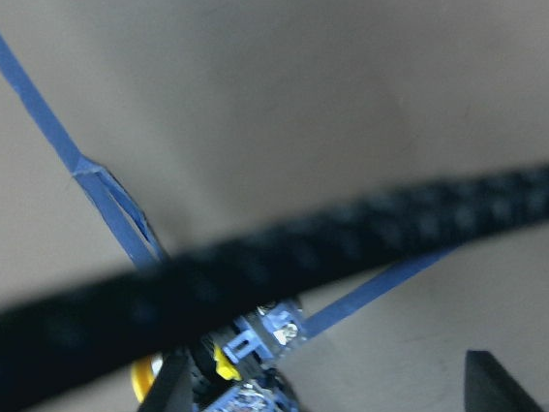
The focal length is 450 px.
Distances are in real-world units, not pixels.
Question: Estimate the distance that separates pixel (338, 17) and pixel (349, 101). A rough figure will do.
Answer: 4 cm

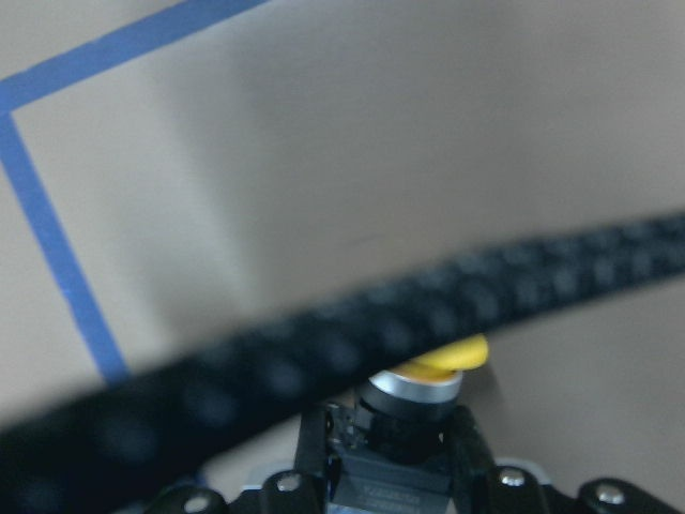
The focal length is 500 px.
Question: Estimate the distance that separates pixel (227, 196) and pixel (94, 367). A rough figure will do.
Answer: 8 cm

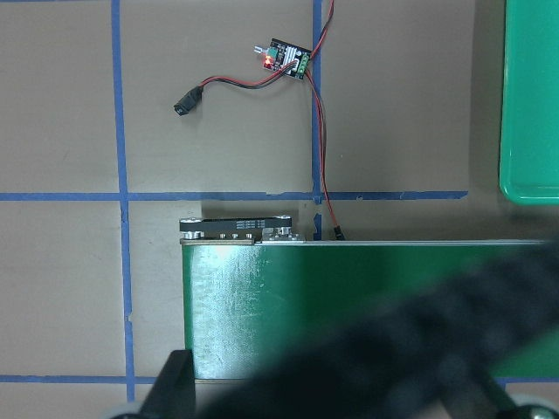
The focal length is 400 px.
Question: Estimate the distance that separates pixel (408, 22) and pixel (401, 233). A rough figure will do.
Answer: 25 cm

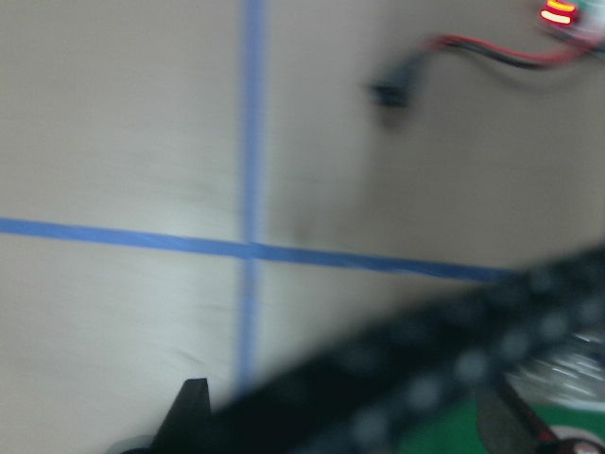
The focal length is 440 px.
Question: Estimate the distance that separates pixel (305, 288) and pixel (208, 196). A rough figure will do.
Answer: 9 cm

